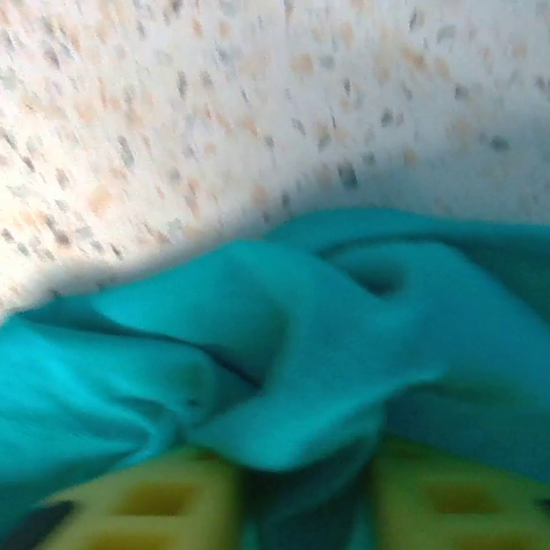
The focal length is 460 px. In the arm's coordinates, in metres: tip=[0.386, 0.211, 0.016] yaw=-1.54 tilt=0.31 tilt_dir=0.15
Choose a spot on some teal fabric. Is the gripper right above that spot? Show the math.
Teal fabric: at (507, 345)
Where the gripper would land: (305, 452)
Offset right in the picture ≈ 0.035 m
Offset up in the picture ≈ 0.026 m
Picture right, in the arm's axes = (cos(yaw), sin(yaw)) = (cos(-1.54), sin(-1.54)) = (0.031, -1.000)
Picture up, in the arm's axes = (-sin(yaw), cos(yaw)) = (1.000, 0.031)
Move = offset right * picture right + offset up * picture up = 0.035 * (0.031, -1.000) + 0.026 * (1.000, 0.031) = (0.027, -0.034) m
Goal = tip + move = (0.386, 0.211) + (0.027, -0.034) = (0.413, 0.177) m
Length of the move = sqrt(0.027^2 + (-0.034)^2) = 0.043 m
Lined up (within 0.02 m)? 0.043 >= 0.02, so no
